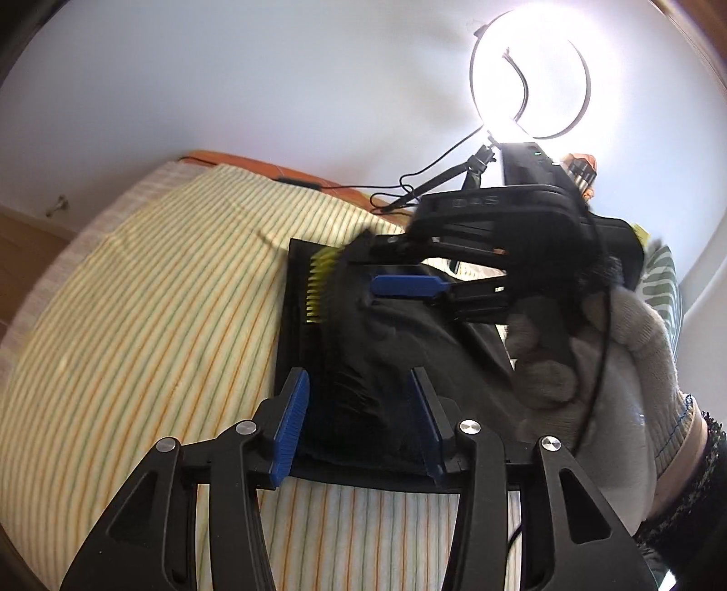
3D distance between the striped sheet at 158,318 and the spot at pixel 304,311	11.2 cm
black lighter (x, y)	not in view
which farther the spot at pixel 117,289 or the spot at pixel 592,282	the spot at pixel 117,289
